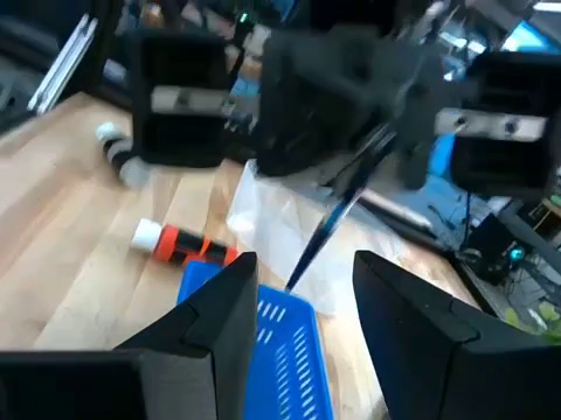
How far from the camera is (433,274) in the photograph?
0.670 metres

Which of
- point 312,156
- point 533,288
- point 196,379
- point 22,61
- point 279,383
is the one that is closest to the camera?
point 196,379

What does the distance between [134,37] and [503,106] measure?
0.523ft

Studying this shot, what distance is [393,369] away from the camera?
0.289 ft

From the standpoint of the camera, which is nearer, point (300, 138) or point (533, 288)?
point (300, 138)

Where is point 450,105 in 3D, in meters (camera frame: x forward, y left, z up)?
(0.162, -0.073, 0.045)

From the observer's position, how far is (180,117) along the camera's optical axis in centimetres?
17.2

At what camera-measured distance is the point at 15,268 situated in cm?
28.2

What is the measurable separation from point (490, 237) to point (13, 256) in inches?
146.15

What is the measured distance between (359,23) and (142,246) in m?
0.272

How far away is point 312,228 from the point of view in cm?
58.4

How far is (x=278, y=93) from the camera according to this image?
5.78 inches

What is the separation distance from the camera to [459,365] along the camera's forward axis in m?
0.062

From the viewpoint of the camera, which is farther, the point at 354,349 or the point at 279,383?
the point at 354,349

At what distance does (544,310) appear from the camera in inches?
17.58

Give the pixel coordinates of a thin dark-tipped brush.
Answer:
(330, 228)

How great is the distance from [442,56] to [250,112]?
79 mm

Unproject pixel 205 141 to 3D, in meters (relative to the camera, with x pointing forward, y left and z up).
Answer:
(0.178, 0.035, 0.032)
